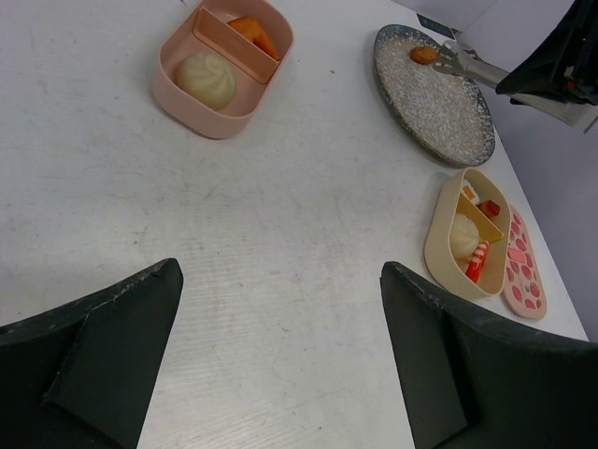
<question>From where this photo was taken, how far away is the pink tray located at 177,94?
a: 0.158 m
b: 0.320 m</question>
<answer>b</answer>
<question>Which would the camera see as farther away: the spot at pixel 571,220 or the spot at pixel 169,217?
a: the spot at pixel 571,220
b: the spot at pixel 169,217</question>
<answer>a</answer>
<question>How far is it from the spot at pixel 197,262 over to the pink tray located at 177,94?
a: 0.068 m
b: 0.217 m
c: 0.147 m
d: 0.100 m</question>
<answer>c</answer>
